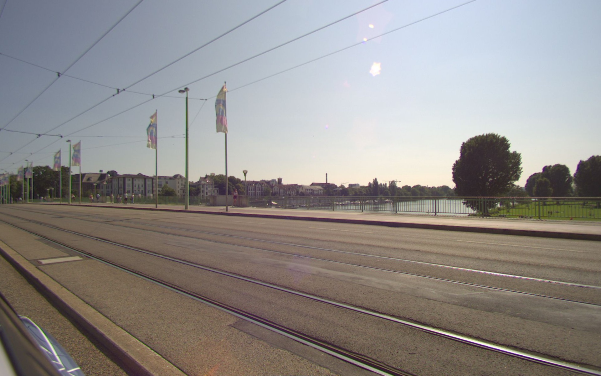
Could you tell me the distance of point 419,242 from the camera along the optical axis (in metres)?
9.35

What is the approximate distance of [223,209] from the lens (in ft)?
95.0

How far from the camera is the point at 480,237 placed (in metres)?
10.8

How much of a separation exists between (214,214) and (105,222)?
343 inches

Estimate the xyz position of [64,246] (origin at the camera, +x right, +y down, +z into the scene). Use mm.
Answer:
(-6353, 1587, 8592)

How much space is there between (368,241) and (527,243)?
457 cm

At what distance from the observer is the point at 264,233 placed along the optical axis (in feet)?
39.3

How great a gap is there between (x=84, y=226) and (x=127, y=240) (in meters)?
6.46

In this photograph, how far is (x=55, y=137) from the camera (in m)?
21.2

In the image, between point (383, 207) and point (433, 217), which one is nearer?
point (433, 217)

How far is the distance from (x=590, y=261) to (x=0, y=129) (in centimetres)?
2757

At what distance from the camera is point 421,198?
63.2ft

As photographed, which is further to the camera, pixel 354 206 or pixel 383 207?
pixel 354 206

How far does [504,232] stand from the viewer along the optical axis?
11.8 meters

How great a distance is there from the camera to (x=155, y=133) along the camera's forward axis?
32.2 meters

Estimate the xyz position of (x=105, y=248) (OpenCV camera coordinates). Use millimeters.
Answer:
(-5034, 1568, 8268)

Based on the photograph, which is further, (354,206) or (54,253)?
(354,206)

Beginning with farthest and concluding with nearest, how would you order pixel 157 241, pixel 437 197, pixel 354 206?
1. pixel 354 206
2. pixel 437 197
3. pixel 157 241

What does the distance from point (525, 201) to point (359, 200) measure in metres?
9.35

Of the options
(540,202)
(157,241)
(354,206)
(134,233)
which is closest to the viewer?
(157,241)

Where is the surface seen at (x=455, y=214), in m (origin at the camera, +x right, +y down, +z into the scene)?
(9.13, 1.50, 17.82)

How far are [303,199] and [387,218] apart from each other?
9.51 metres

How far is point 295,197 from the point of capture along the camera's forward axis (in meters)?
25.7
